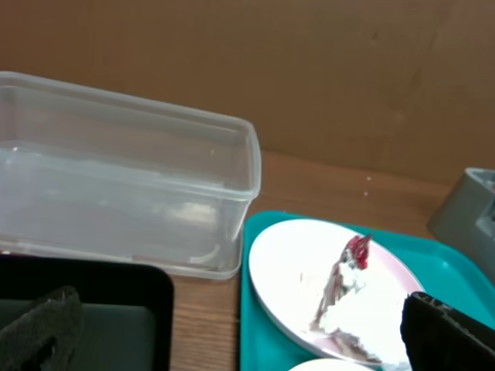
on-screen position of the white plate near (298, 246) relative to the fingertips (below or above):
above
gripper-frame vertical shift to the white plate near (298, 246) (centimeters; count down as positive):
16
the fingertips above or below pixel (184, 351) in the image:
above
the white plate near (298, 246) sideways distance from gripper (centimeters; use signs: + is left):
-6
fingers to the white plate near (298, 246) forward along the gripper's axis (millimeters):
244
